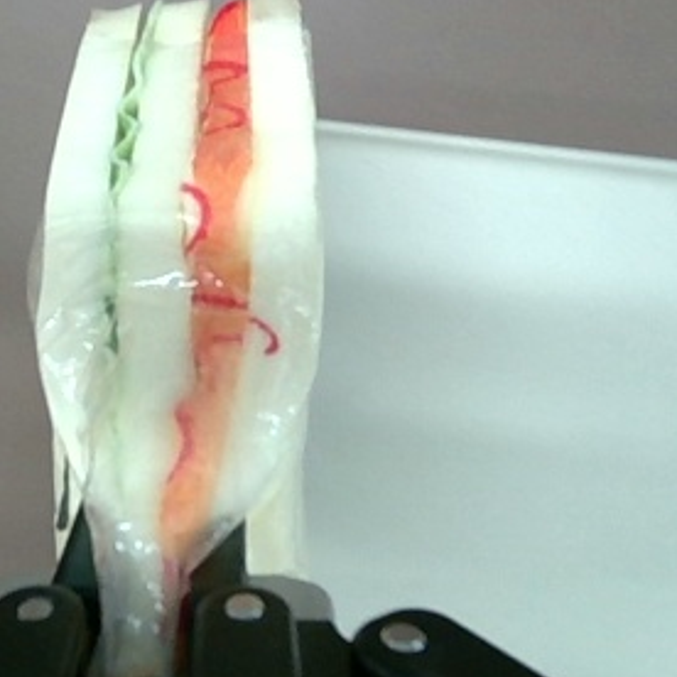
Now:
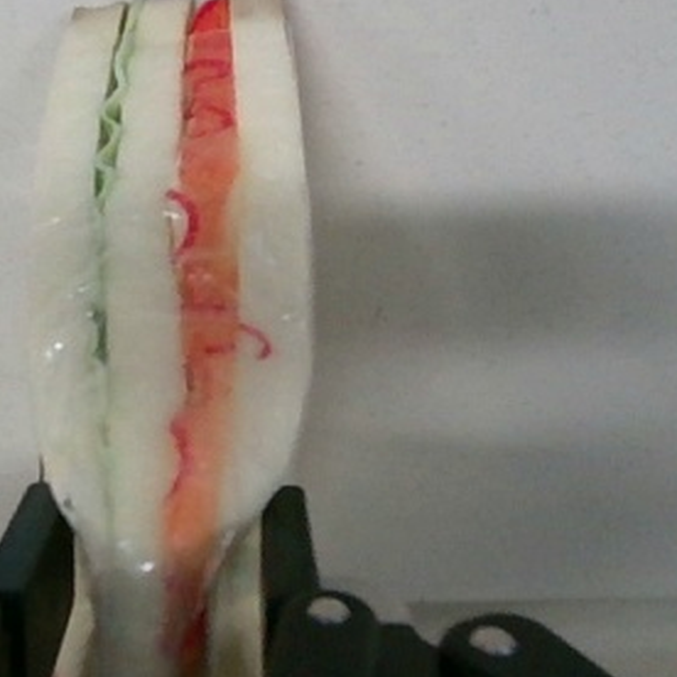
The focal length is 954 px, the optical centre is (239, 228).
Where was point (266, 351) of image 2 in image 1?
moved
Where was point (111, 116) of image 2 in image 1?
moved
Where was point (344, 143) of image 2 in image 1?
out of view
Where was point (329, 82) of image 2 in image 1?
out of view
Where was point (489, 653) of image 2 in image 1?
on the gripper
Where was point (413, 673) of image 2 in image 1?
on the gripper
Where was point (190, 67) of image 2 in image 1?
moved
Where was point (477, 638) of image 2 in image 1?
on the gripper
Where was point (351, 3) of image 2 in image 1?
out of view
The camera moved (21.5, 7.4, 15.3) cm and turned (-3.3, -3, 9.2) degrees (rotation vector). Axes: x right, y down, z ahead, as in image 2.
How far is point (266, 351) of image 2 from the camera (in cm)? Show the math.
In image 1: it moved, so can't triangulate
Depth by eye ≈ 15.8 cm
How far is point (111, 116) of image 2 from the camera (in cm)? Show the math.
In image 1: it moved, so can't triangulate
Depth by eye ≈ 18.5 cm
